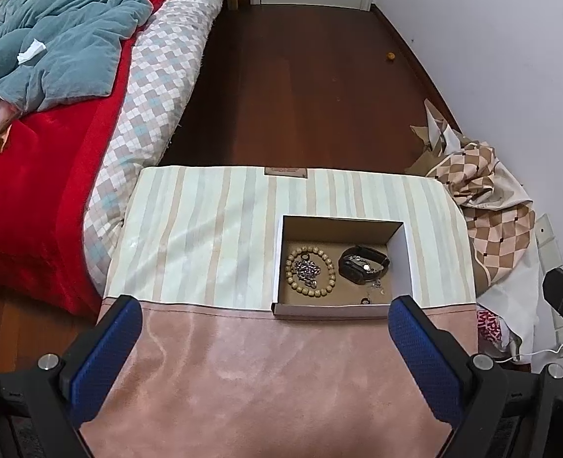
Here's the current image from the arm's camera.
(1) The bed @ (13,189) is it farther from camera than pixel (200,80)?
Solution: No
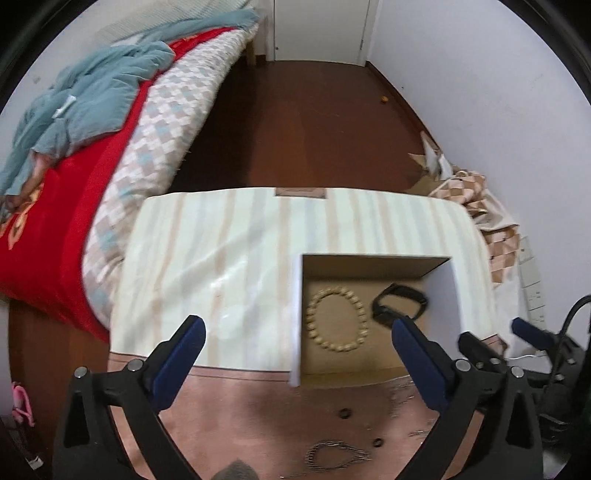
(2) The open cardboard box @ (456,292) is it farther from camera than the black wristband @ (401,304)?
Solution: No
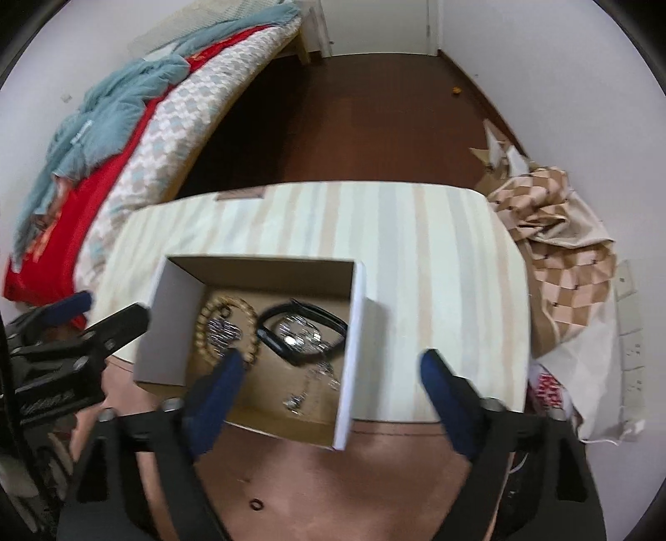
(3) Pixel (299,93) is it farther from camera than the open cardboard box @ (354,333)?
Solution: Yes
